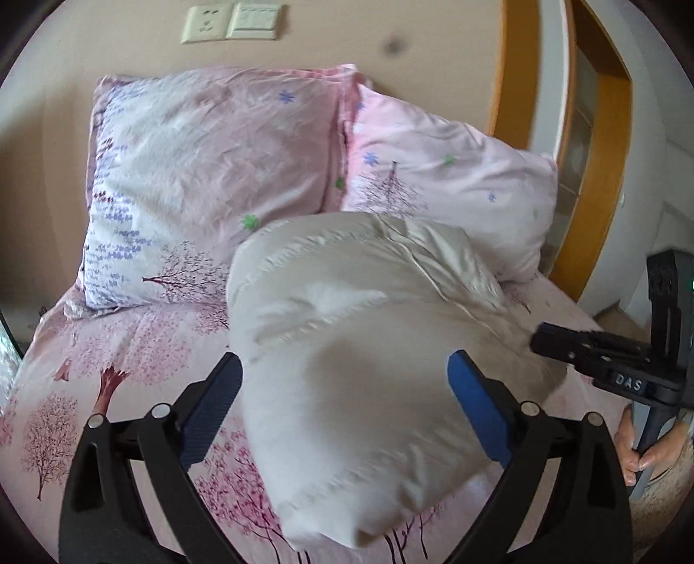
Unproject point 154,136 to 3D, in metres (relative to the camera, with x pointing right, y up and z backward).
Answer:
(-0.273, 0.211, -0.264)

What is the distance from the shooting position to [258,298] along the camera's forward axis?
0.201 meters

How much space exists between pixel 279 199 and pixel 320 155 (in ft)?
0.335

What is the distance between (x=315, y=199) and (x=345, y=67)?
0.803 ft

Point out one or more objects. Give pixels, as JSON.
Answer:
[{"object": "pink tree-print bed sheet", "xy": [86, 390]}]

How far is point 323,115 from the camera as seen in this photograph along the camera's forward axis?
0.362 m

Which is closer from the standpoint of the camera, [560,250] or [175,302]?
[175,302]

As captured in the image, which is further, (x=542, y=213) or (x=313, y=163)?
(x=542, y=213)

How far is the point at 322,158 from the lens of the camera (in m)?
0.389

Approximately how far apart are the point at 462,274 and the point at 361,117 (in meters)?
0.311

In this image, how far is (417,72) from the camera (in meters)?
0.395

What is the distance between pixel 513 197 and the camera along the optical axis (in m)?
0.414

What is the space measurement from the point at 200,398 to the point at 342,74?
0.464 m

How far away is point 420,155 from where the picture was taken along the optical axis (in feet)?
1.239

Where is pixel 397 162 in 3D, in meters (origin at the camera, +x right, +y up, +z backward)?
(0.083, 0.195, -0.390)

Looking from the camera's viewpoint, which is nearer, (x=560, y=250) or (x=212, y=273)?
(x=212, y=273)

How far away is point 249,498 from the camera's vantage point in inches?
6.34

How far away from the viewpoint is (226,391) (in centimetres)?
8.8
